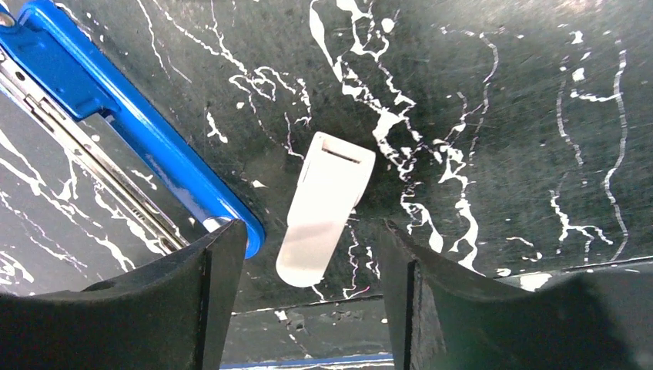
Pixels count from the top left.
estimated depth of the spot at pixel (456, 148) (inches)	5.8
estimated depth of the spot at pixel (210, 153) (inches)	6.7
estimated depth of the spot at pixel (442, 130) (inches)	5.7
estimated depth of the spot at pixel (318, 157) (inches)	5.2
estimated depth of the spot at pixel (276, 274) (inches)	8.5
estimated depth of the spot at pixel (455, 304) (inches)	2.5
